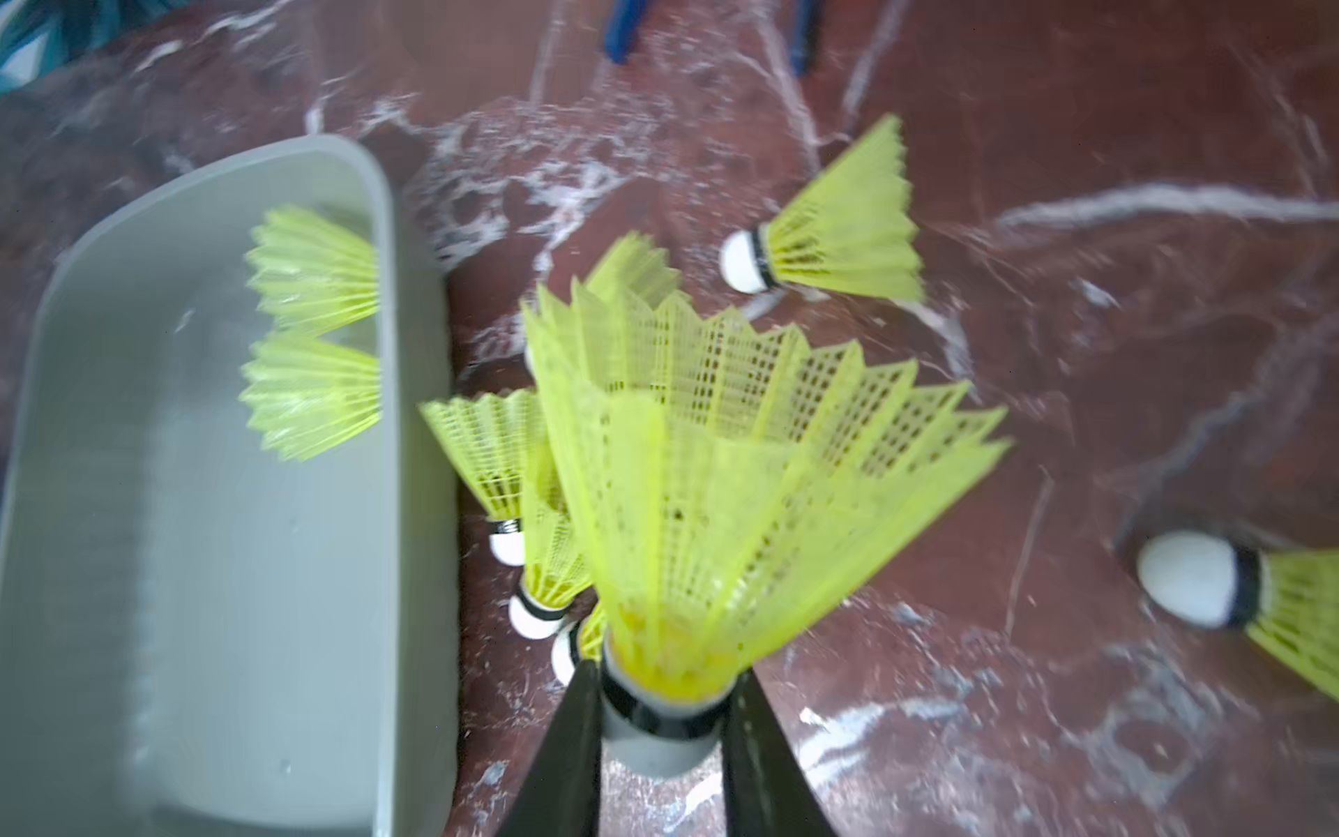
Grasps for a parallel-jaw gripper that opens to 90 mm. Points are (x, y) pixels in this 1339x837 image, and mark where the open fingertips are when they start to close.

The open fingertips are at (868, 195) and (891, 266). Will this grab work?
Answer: No

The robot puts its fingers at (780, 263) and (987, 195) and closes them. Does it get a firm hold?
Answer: No

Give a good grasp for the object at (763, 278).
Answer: [[838, 137], [891, 340]]

